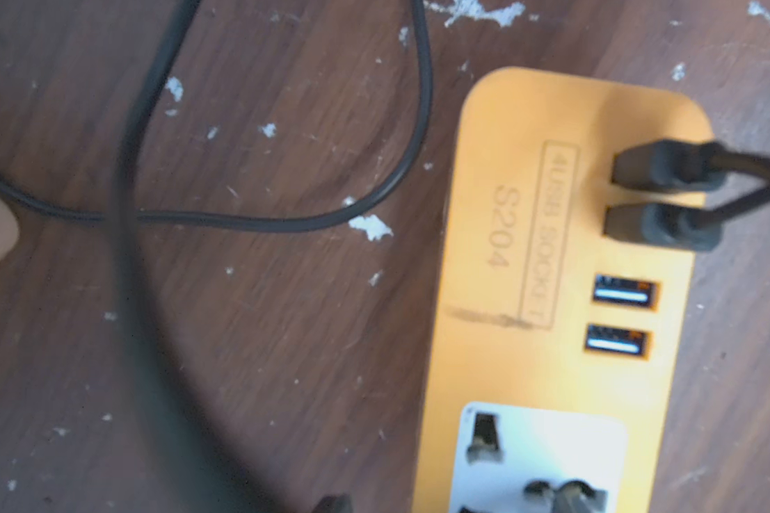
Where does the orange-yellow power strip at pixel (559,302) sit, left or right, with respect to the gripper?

right

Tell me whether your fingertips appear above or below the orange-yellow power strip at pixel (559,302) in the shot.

below

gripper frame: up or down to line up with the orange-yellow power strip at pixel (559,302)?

up

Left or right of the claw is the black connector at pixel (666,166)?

right

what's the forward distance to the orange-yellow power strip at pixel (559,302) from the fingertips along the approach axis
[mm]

16

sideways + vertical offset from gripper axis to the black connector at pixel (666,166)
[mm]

right by 39, up by 59

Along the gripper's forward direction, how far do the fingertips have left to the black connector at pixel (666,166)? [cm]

1.6

